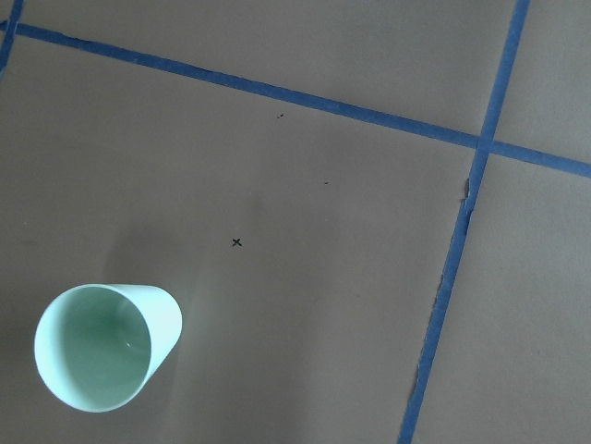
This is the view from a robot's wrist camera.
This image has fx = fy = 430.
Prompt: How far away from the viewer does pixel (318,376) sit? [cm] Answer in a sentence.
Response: The camera sees pixel (318,376) at a depth of 33.0 centimetres.

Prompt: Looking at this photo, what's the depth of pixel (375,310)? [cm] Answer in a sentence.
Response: The scene depth at pixel (375,310) is 32.8 centimetres.

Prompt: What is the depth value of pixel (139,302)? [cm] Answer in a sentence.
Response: Pixel (139,302) sits 26.8 centimetres from the camera.

